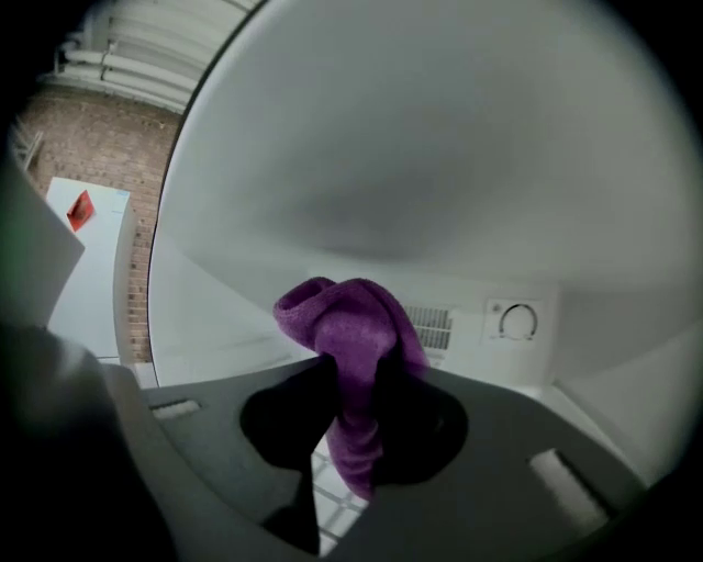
What depth does the camera see the spot at pixel (490, 321) at in cm? Just the number.
13.9
If I'm looking through this camera, how far away is the spot at pixel (365, 324) in cm? Just the number.
8.8
What's the spatial distance between the purple cloth seen at (352, 324) and the spot at pixel (435, 259) in cm? Just the number.
11.6
Report the depth value at the purple cloth seen at (352, 324). Answer in cm. Just the number.
8.9
What is the Euclidean distance between the spot at pixel (473, 227) and the spot at pixel (439, 247) in cm? Just the number.
3.7
does the spot at pixel (502, 285) sit closer to the lens than the spot at pixel (387, 330) does
(Y/N)
N
How much is the distance from the spot at pixel (502, 285) to the spot at pixel (387, 330) in cm? Just the number.
14.0
So which is further, the spot at pixel (473, 227) or the spot at pixel (435, 259)?
spot at pixel (435, 259)
